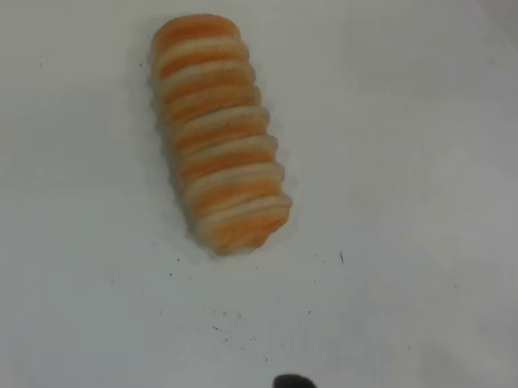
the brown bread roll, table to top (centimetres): 4.0
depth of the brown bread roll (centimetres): 38.1
